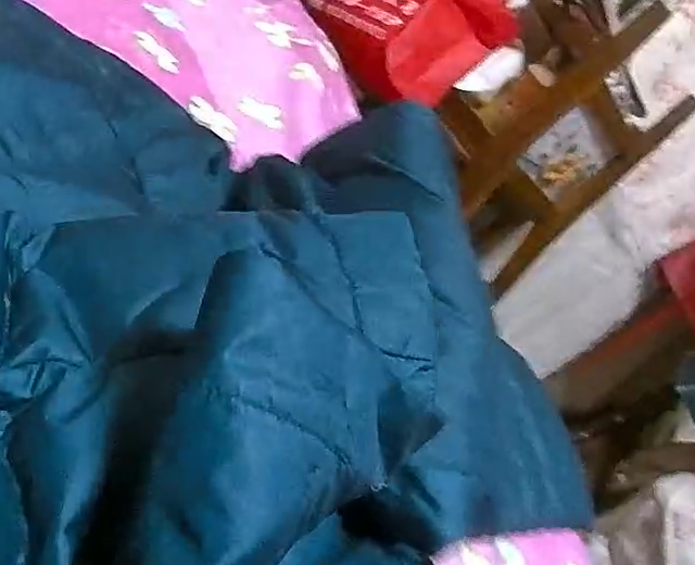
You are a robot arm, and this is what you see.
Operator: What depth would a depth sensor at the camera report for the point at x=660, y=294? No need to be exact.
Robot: 1594 mm
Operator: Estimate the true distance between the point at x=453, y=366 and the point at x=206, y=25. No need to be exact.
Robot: 421 mm
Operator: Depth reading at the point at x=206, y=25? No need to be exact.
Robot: 542 mm
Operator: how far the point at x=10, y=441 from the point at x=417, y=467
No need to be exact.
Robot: 135 mm
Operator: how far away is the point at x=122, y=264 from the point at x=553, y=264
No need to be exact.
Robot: 1514 mm
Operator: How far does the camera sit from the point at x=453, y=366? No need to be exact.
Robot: 237 mm
